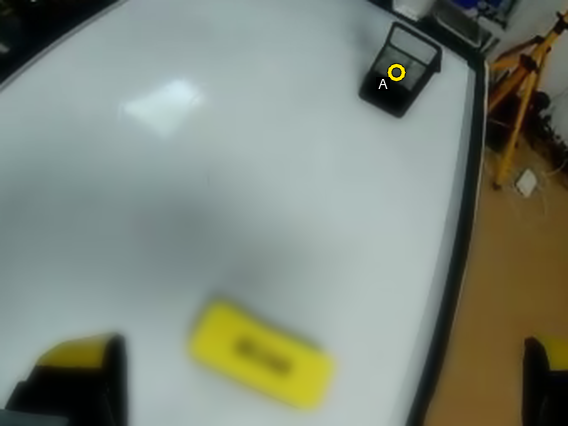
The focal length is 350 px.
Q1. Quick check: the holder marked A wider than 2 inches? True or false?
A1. true

